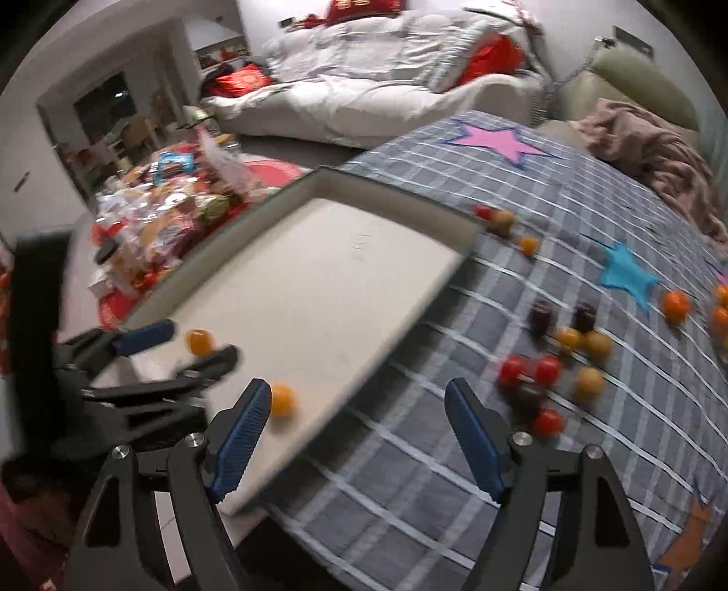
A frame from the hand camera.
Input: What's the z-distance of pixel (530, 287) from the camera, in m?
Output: 0.213 meters
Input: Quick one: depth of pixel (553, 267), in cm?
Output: 22.2 centimeters
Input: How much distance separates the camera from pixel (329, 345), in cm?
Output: 20.2 centimeters
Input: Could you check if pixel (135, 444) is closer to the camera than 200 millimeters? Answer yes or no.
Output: Yes
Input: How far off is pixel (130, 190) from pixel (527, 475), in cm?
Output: 100.6 centimeters
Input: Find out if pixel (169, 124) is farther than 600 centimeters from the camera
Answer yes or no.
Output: No
